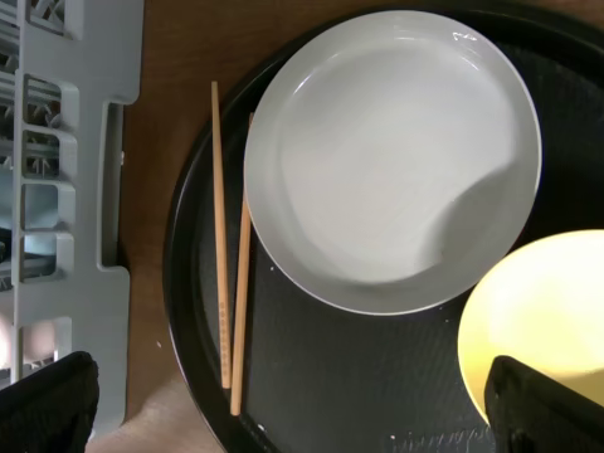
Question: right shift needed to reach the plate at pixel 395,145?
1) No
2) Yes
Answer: 2

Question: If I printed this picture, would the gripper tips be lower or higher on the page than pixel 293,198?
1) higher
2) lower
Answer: 2

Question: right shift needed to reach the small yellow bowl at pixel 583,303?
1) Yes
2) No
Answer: 1

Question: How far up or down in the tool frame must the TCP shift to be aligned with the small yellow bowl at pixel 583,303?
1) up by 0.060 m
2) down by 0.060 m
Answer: 2

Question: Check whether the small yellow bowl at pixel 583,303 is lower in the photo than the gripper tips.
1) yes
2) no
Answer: 2

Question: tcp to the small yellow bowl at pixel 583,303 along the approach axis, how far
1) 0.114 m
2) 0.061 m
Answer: 1

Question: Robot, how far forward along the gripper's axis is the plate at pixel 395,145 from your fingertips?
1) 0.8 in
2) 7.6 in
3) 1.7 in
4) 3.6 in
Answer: 2

